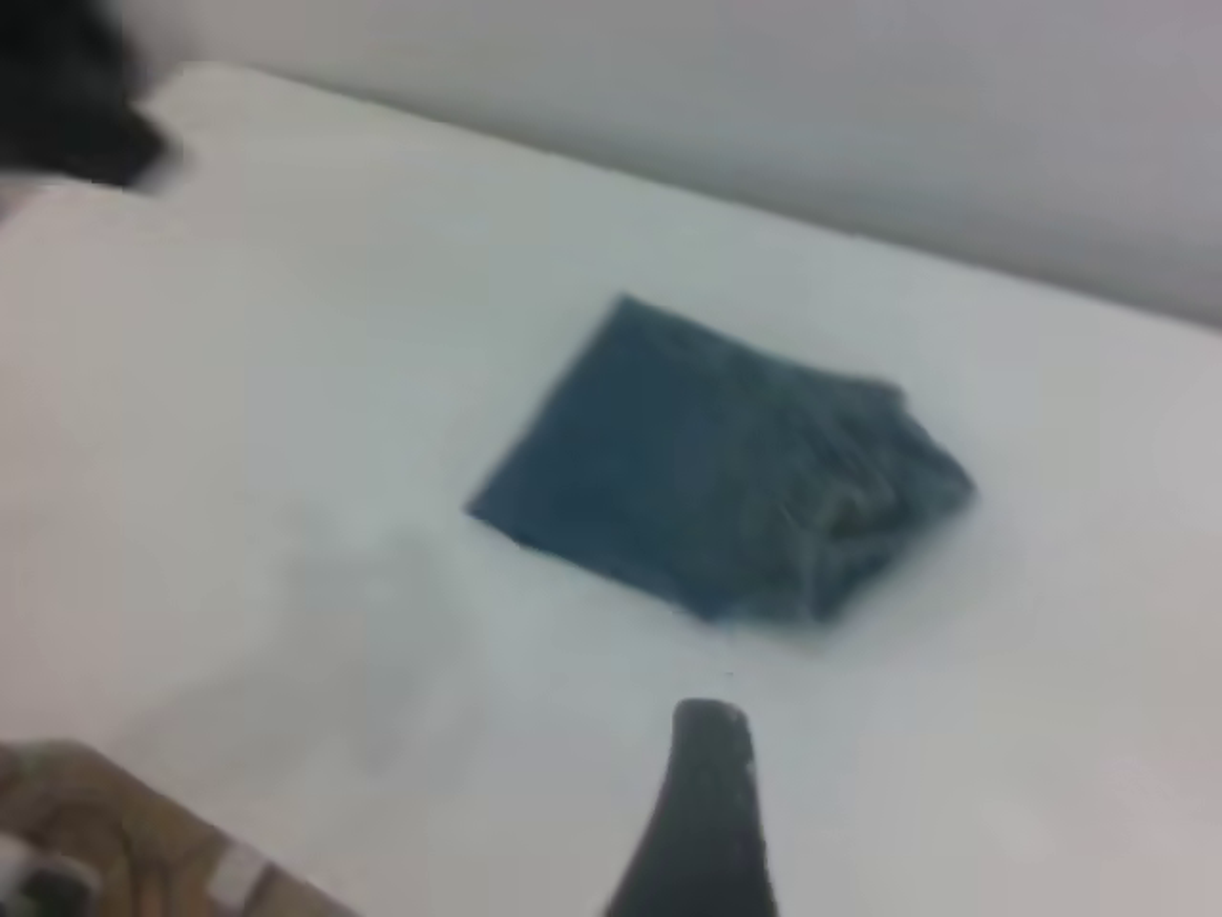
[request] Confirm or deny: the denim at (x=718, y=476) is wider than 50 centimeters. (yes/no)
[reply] No
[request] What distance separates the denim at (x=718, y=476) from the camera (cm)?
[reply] 77.2 centimeters
